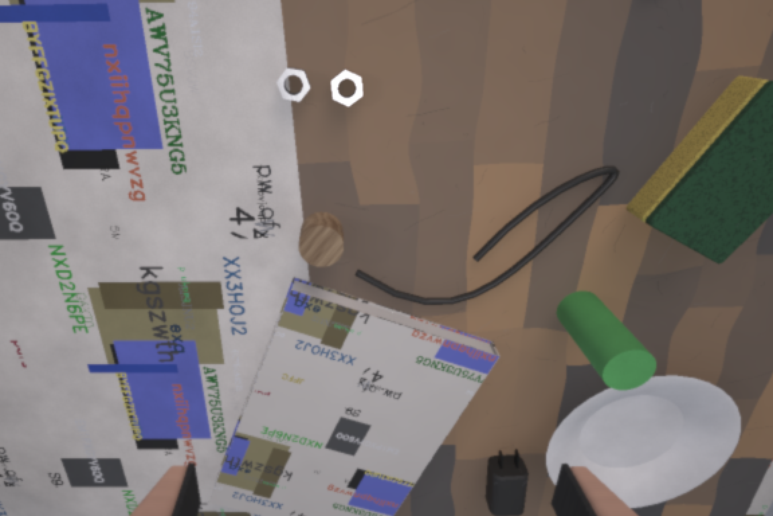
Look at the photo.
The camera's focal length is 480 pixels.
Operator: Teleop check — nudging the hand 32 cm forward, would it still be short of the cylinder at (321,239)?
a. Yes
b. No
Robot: b
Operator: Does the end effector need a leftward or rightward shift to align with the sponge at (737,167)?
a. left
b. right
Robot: b
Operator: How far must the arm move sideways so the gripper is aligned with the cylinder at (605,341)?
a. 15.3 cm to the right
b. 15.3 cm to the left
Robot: a
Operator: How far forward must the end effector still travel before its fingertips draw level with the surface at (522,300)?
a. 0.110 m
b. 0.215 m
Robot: b
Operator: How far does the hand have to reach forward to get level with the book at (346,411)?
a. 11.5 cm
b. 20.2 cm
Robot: b
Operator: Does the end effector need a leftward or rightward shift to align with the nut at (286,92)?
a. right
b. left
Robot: b
